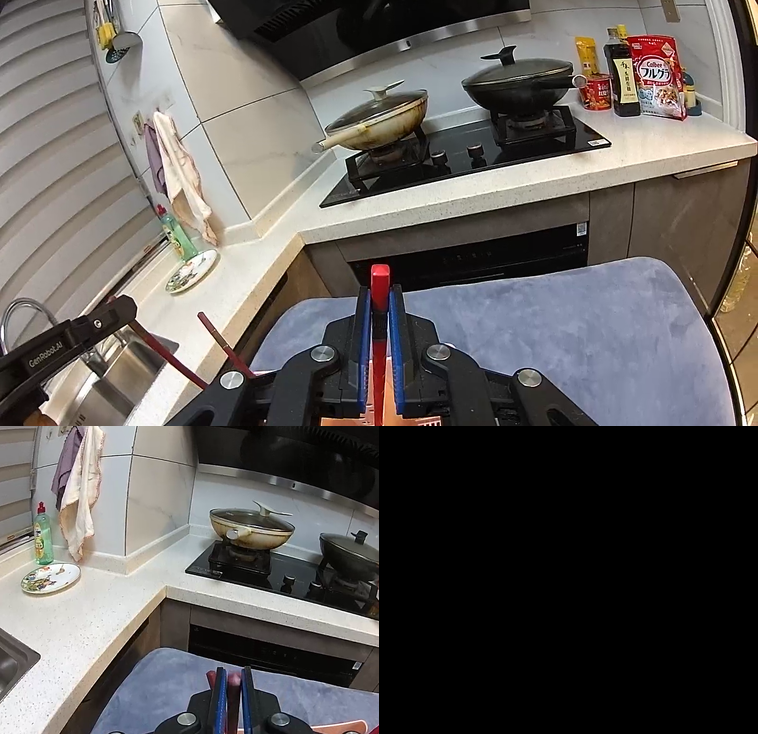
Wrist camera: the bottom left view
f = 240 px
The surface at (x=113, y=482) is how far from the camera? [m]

Depth: 0.617 meters.

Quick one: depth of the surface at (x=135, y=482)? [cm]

63.5 centimeters or so.

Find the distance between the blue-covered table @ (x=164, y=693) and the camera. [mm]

I'd estimate 398 millimeters.

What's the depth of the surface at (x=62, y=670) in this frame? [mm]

Somewhere near 352 millimeters.

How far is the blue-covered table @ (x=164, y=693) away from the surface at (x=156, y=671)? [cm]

Roughly 5.7 centimeters.

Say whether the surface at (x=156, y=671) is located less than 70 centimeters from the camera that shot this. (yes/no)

yes

